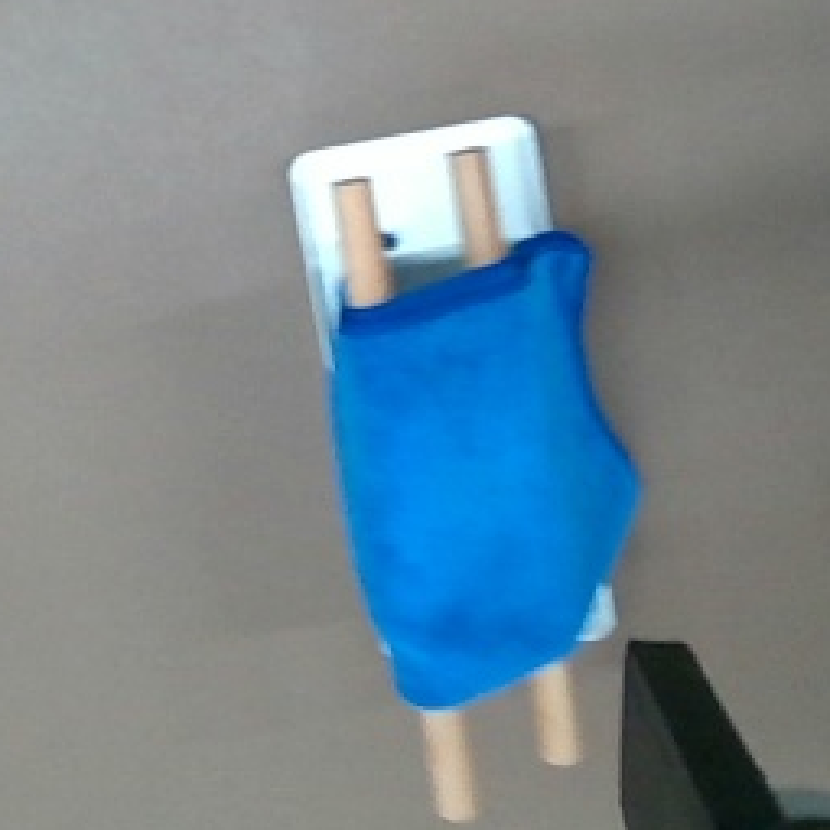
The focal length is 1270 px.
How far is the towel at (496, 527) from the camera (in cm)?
46.7
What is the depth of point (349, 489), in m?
0.45
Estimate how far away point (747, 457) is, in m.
0.57
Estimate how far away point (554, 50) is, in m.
0.55
